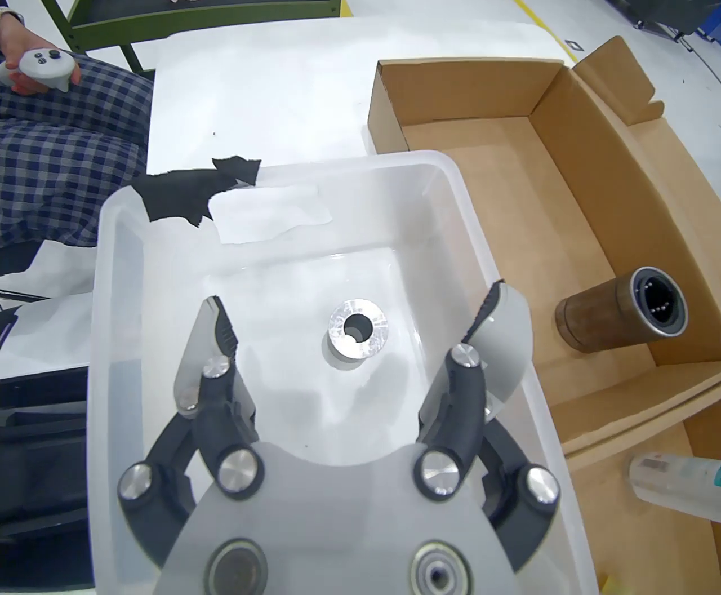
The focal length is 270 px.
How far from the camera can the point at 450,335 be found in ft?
0.58

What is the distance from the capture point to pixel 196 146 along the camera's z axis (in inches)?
10.80

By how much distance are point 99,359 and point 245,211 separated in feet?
0.34

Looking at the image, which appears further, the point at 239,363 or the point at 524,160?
the point at 524,160

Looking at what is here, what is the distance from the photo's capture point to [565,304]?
8.82 inches

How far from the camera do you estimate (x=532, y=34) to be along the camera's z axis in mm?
389

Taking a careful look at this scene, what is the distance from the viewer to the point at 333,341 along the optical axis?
0.17m

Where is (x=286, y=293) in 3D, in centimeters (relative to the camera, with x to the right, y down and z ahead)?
(-5.2, 0.7, 22.7)

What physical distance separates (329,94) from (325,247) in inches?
8.20

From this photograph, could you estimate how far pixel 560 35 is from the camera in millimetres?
1638

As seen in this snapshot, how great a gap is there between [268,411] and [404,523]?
0.17 metres

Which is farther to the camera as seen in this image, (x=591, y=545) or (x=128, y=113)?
(x=128, y=113)

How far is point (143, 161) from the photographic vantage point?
39.6cm

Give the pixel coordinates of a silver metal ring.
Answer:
[356, 331]

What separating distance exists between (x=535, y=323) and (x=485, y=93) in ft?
0.81

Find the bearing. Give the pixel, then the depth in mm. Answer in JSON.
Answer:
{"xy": [624, 316], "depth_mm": 170}

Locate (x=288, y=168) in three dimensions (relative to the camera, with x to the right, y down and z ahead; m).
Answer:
(-0.033, -0.064, 0.148)

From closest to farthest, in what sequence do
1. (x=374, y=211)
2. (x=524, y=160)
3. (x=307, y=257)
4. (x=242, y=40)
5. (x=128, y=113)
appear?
(x=374, y=211) → (x=307, y=257) → (x=524, y=160) → (x=242, y=40) → (x=128, y=113)

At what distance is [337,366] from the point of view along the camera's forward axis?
0.689 ft

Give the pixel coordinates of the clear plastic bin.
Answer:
[314, 168]
